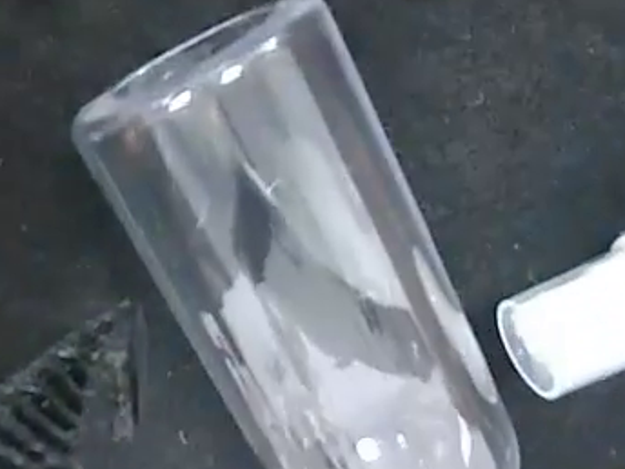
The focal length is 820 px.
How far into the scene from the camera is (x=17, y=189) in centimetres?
14.7

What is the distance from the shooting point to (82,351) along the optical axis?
11.5cm

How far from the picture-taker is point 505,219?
0.160m

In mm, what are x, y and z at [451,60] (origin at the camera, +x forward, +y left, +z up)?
(150, -24, 31)

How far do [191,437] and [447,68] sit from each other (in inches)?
3.49

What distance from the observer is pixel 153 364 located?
6.38 inches

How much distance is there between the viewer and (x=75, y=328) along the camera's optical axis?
157mm

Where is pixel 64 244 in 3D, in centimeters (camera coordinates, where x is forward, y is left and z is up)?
(15.1, 4.7, -0.2)

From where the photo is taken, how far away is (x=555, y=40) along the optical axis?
0.494 ft

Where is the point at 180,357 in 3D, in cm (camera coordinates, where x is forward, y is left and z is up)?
(16.2, 2.6, -2.4)

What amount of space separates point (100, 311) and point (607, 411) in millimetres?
104

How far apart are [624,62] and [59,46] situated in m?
0.100

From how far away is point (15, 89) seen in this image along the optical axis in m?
0.141

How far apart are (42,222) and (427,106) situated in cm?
7.4

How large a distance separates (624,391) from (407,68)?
80 mm

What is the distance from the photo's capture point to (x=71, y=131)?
134 mm

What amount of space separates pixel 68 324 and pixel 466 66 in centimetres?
8.9

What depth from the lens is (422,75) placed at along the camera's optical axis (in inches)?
5.90
